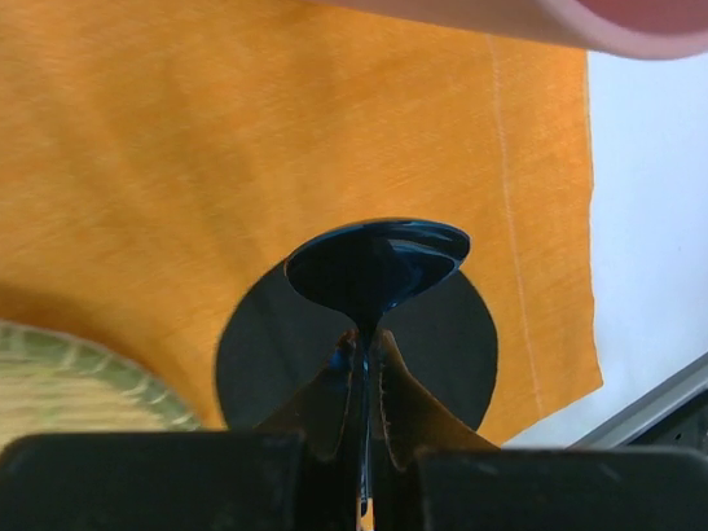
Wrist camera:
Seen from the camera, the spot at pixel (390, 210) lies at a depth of 0.20 metres.
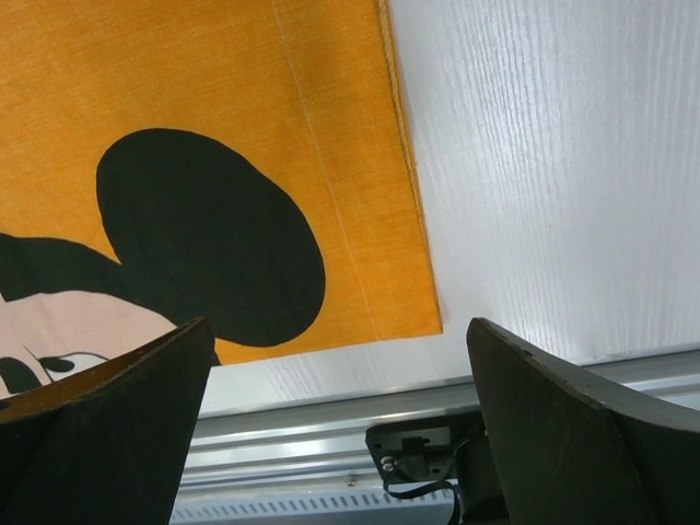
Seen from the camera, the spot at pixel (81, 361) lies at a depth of 0.34 metres.
